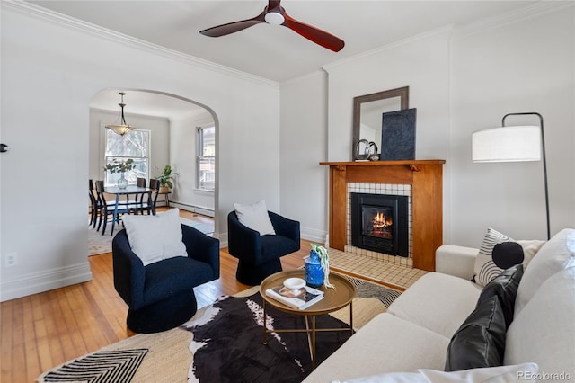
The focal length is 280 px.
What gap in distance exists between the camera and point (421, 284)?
6.29 feet

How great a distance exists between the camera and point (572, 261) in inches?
41.0

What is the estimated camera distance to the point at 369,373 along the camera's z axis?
109cm

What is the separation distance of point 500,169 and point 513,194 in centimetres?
29

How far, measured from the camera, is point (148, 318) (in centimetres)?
212

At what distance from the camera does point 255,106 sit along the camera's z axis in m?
4.93

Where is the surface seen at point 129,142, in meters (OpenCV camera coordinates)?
(-4.53, -1.41, 7.95)

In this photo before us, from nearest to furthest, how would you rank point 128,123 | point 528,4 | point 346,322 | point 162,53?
1. point 346,322
2. point 528,4
3. point 162,53
4. point 128,123

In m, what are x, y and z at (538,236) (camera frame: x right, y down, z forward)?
(2.55, 0.45, 2.81)

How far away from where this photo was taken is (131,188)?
6.10 meters

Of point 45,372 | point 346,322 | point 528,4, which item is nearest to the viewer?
point 45,372

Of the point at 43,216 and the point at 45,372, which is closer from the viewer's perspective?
the point at 45,372

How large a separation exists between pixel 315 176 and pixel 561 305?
4045 mm

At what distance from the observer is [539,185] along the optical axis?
2.78 meters

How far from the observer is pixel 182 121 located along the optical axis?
322 inches

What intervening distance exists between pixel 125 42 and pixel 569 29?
4.71m

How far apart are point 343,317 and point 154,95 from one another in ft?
19.3

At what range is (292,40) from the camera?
3479 mm

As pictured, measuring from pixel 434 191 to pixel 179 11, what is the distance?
3.46 meters

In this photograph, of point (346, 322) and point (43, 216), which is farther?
point (43, 216)

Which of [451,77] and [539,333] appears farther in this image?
[451,77]

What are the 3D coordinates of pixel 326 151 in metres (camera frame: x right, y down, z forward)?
(0.65, -0.67, 4.61)

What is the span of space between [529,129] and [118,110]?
853cm
